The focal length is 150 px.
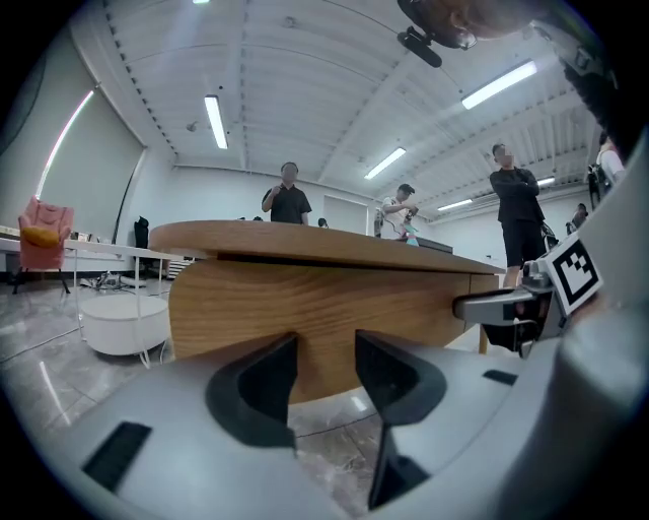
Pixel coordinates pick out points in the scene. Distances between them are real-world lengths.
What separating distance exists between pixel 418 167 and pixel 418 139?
0.857m

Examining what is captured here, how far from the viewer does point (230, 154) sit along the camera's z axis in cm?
271.8

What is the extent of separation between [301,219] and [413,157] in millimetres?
2862

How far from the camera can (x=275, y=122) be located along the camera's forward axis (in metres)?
1.998

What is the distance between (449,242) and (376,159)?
4.304 m

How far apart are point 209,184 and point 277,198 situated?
9.015 ft

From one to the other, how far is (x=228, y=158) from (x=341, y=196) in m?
3.088

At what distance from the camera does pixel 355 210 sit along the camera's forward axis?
4.402 meters

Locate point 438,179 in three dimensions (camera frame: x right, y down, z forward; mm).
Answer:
(2885, -2054, 3106)

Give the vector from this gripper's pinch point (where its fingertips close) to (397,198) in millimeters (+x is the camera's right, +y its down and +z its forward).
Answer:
(901, -831, 1652)

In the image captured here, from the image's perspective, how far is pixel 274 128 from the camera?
2133 millimetres

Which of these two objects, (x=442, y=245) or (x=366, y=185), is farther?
(x=366, y=185)

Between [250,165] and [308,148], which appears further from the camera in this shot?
[250,165]

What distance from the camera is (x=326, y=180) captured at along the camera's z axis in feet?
12.327

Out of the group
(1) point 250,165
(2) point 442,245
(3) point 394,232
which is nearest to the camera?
(2) point 442,245

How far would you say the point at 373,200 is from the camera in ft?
14.986

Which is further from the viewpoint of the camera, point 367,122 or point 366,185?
point 366,185

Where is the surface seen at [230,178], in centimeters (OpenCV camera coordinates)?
(-224.3, -193.3, 303.1)

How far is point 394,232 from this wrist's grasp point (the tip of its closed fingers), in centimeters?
183.4

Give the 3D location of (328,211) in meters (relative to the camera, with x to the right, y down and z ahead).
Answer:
(0.072, -1.311, 4.058)

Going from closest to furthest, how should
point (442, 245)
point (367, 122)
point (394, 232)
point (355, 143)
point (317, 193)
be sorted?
point (442, 245) < point (394, 232) < point (367, 122) < point (355, 143) < point (317, 193)

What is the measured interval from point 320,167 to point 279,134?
126.1 cm

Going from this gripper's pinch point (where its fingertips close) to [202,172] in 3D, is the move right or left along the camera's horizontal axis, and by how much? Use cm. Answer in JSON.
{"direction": "left", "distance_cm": 293.4}

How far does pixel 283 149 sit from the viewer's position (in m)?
2.715

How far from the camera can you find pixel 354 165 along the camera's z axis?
314.0cm

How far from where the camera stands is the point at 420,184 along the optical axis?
11.474 ft
